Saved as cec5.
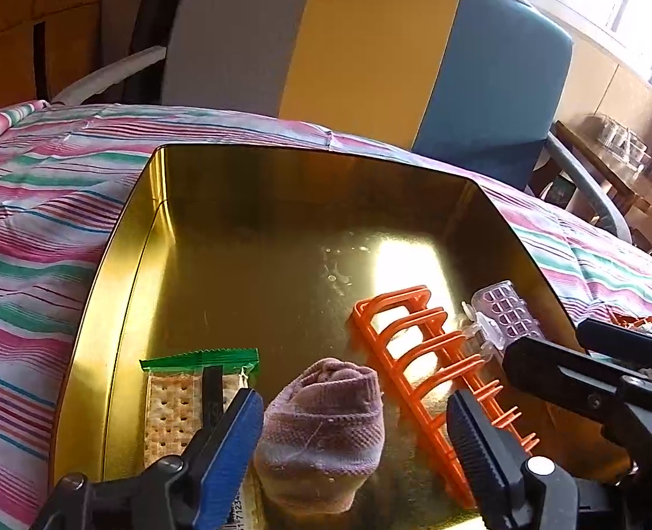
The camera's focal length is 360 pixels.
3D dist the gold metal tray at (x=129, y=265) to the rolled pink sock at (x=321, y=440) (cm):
16.1
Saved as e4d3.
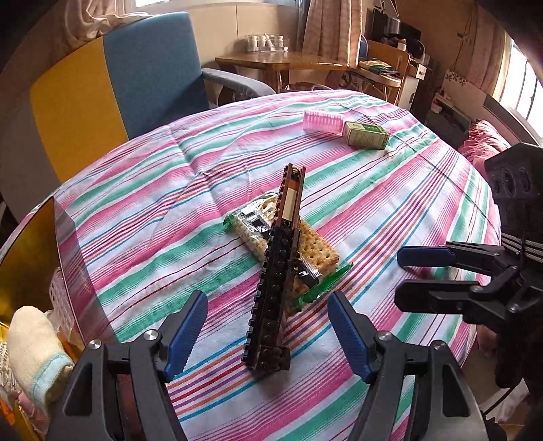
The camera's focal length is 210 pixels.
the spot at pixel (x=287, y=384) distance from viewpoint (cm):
11.6
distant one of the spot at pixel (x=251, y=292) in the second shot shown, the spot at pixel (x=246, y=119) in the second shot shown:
spot at pixel (x=246, y=119) in the second shot shown
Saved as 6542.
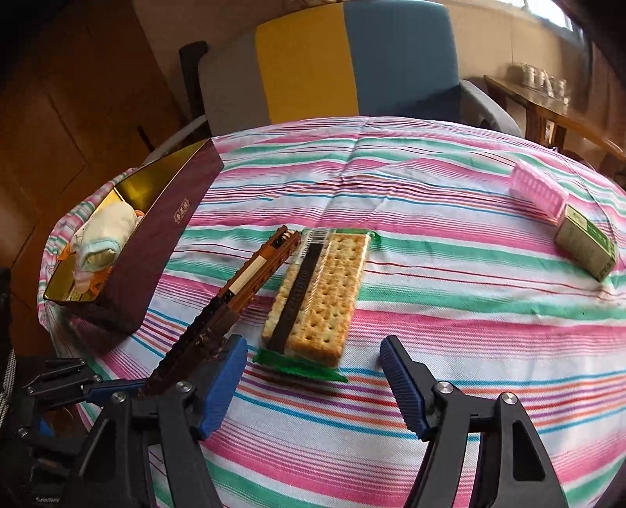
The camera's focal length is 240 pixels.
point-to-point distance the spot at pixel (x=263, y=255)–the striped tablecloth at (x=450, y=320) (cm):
12.2
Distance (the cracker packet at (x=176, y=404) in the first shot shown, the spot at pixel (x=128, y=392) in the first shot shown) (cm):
4.1
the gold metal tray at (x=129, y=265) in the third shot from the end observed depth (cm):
20.3
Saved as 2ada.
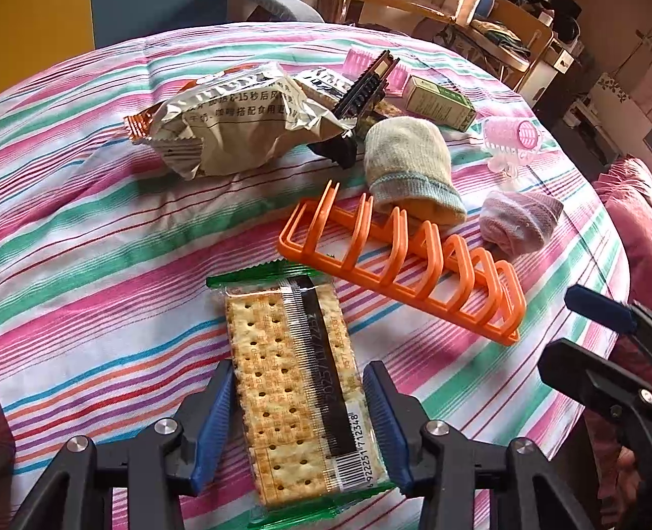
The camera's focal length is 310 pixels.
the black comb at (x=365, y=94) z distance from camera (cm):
20.0
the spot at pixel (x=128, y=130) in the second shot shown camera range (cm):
62.5
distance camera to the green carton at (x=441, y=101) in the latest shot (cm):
25.7
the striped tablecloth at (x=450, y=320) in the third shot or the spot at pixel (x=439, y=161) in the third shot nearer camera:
striped tablecloth at (x=450, y=320) in the third shot
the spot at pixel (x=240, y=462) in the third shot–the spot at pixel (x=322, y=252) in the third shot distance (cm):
13.6
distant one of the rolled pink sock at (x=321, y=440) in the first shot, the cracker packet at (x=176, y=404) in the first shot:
cracker packet
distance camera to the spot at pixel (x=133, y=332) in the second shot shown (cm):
13.2
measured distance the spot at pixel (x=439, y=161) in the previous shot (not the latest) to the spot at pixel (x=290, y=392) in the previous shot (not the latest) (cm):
25.7
